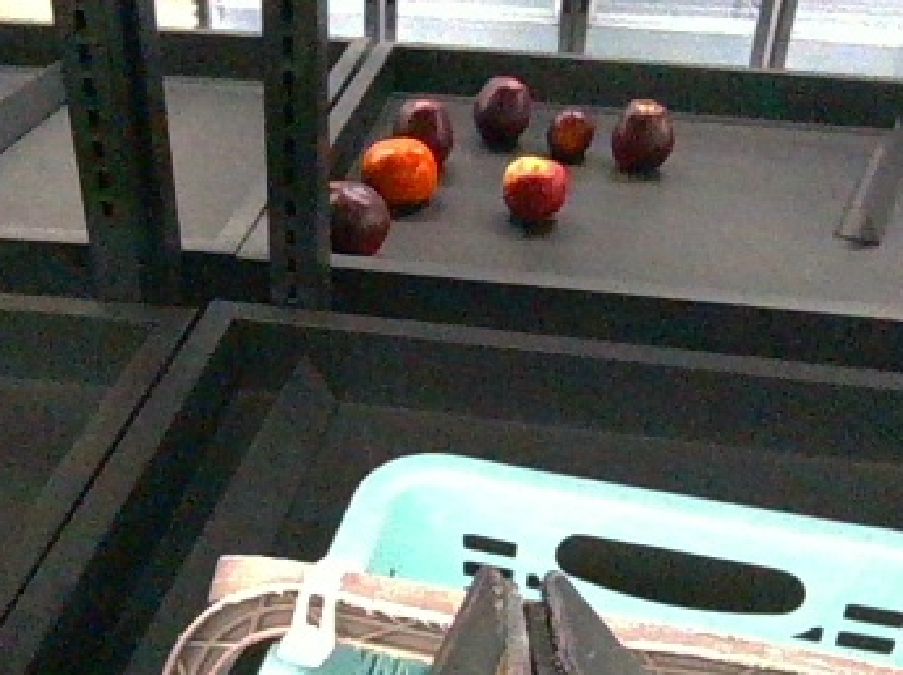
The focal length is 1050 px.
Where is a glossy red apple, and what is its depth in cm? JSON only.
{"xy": [537, 181], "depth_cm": 120.3}
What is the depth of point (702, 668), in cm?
23.0
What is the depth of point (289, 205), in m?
0.830
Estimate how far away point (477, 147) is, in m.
1.431
